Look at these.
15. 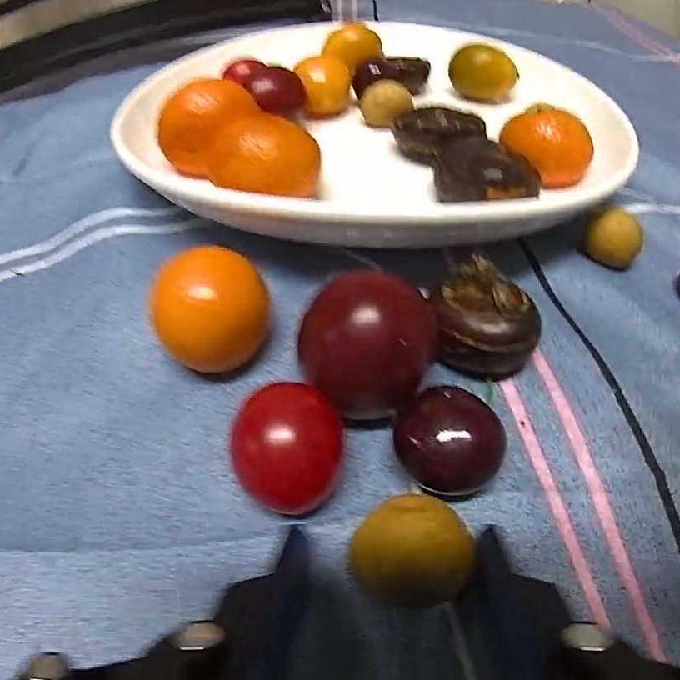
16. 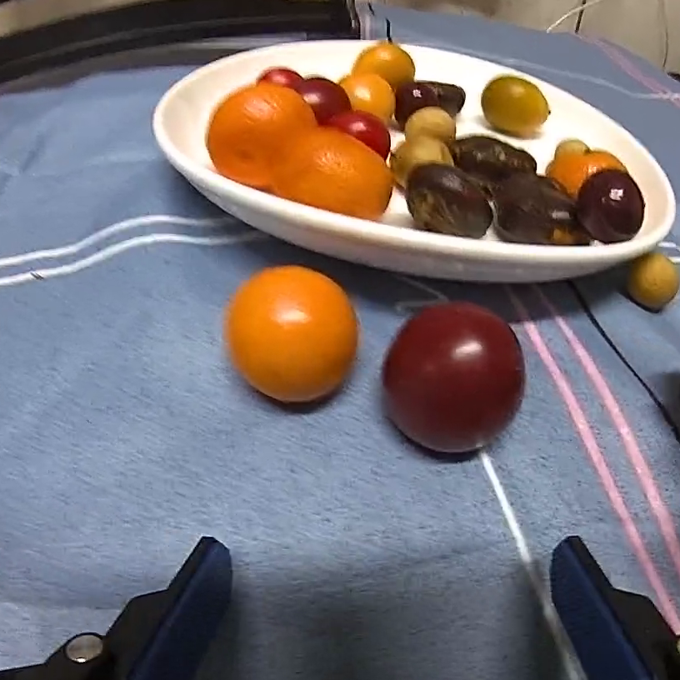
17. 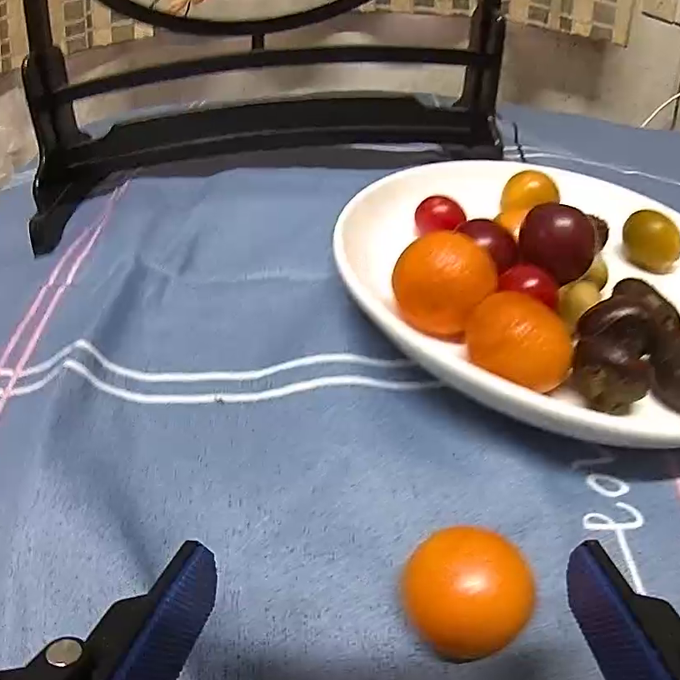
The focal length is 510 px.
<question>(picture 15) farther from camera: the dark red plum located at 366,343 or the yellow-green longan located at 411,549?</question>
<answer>the dark red plum</answer>
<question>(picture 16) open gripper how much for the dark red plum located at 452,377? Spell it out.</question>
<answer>thirty-seven millimetres</answer>
